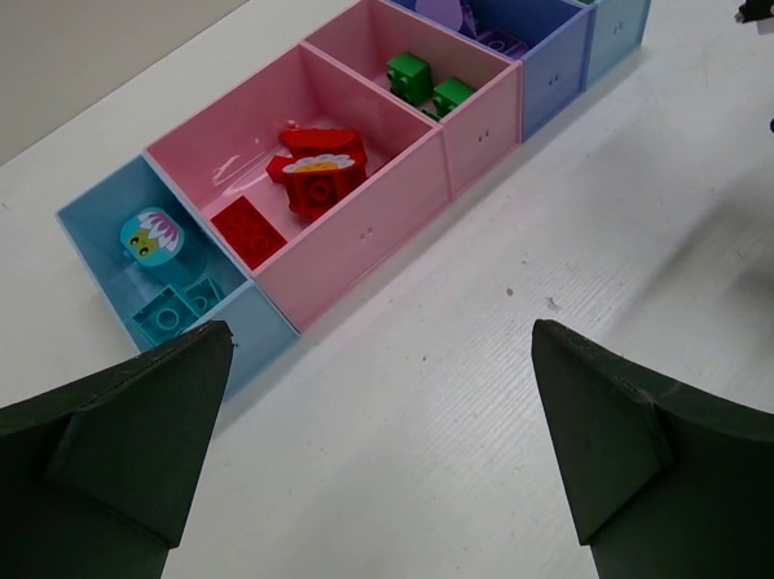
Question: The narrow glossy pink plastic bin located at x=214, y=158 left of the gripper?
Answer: Yes

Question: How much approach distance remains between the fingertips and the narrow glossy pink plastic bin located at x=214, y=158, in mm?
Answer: 249 millimetres

